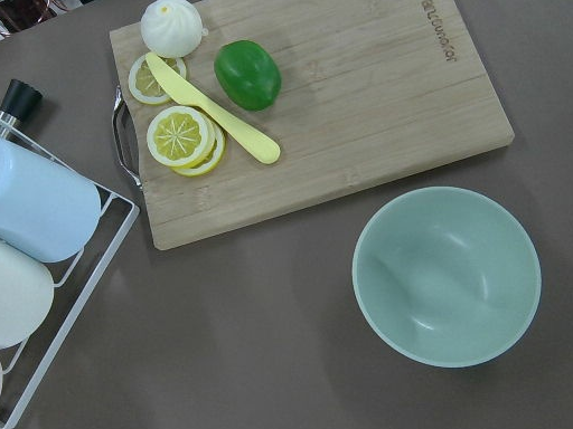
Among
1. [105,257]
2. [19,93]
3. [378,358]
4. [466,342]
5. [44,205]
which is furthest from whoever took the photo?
[19,93]

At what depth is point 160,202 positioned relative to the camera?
472mm

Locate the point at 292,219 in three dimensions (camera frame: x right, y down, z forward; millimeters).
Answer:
(6, 5, 469)

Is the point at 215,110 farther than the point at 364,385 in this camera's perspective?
Yes

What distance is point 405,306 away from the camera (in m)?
0.432

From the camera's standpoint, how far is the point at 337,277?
45.0 cm

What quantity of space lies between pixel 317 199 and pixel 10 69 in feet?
1.199

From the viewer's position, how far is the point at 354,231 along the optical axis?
18.11 inches

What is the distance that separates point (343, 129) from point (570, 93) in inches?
8.00

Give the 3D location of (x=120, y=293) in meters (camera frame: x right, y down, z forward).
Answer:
(-0.151, 0.072, 0.467)

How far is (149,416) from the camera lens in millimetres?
432

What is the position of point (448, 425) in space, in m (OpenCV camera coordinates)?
(0.127, 0.165, 0.405)

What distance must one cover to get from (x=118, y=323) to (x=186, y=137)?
17.8 cm

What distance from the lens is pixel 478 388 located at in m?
0.410

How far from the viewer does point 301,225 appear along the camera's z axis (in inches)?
18.39

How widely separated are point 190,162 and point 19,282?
0.564 feet

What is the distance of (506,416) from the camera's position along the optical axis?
0.402 metres

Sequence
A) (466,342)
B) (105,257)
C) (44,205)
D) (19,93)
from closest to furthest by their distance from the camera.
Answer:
1. (44,205)
2. (466,342)
3. (105,257)
4. (19,93)

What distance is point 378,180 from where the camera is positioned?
45.7 cm

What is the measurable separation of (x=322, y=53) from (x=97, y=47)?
0.784 ft

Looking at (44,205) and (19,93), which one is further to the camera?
(19,93)

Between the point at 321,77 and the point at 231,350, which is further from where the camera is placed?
the point at 321,77

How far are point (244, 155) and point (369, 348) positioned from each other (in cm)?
20.2
